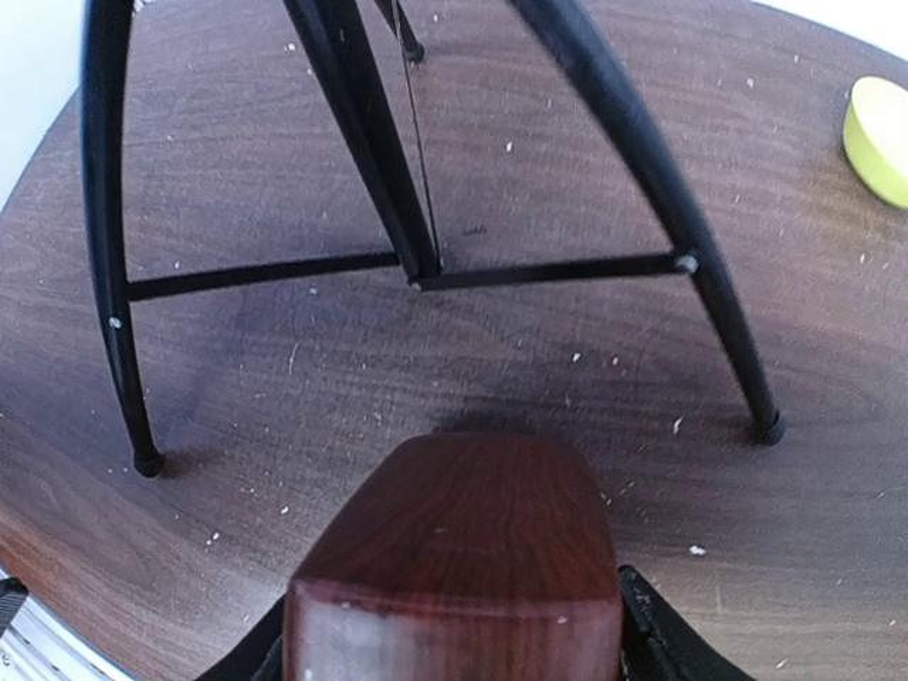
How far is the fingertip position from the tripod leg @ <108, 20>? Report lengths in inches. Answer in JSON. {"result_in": 6.0}
